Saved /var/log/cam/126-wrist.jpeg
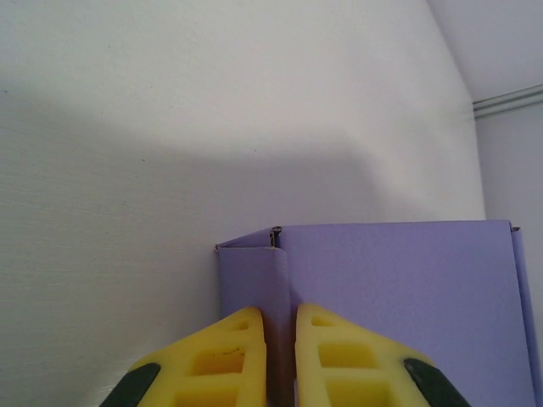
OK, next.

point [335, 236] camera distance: 4in
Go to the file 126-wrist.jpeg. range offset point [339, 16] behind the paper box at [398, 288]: 5in
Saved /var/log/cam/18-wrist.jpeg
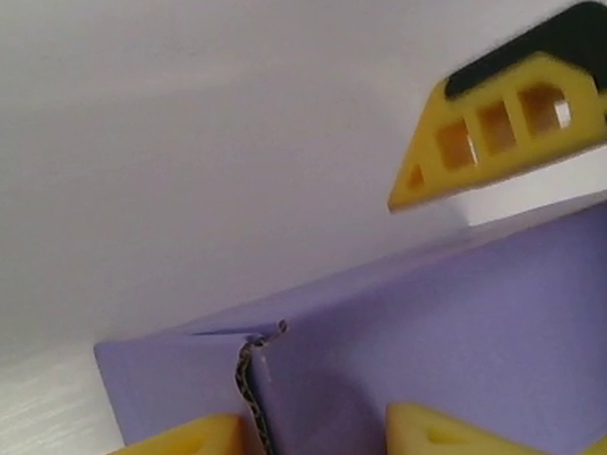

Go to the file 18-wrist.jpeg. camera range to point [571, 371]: 5in
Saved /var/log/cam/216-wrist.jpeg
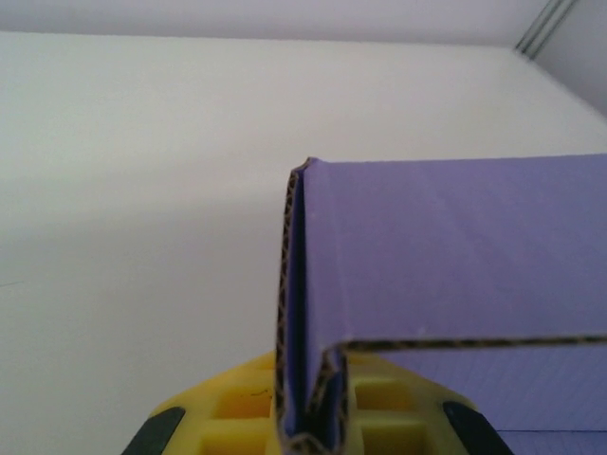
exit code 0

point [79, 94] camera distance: 12in
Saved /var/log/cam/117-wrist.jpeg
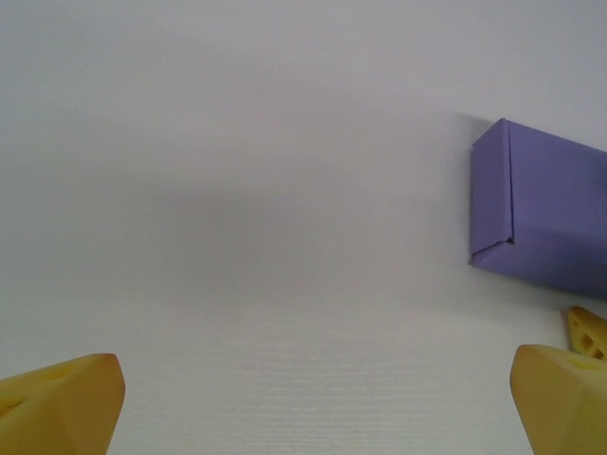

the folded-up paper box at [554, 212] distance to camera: 10in
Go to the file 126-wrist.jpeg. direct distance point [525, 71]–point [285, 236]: 30in
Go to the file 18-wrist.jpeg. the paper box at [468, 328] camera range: 4in
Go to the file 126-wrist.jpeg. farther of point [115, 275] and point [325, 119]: point [325, 119]
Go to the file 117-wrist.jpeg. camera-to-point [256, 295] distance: 10in
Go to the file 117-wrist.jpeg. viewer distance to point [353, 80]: 13in
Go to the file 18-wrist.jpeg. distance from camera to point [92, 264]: 7in
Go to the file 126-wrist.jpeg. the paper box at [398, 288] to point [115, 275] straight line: 4in
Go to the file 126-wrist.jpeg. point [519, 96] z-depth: 27in
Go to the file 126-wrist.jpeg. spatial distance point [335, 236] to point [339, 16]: 8in
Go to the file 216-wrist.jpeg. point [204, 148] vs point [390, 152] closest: point [204, 148]
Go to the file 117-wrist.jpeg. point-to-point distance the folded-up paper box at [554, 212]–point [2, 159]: 14in
